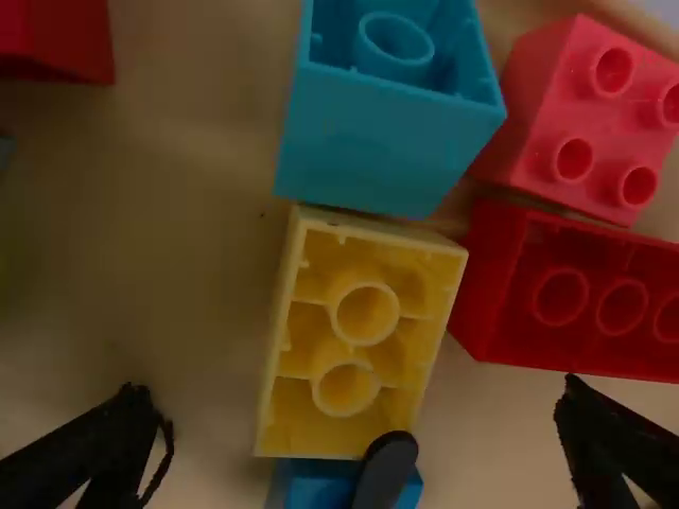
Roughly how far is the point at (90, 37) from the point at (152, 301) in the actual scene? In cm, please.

around 5.3 centimetres

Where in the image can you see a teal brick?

(366, 160)

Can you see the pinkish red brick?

yes

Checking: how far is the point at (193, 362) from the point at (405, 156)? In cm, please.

around 6.9 centimetres

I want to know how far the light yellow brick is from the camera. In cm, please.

around 8.3 centimetres

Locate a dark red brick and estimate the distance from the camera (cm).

(573, 297), 9.2 centimetres

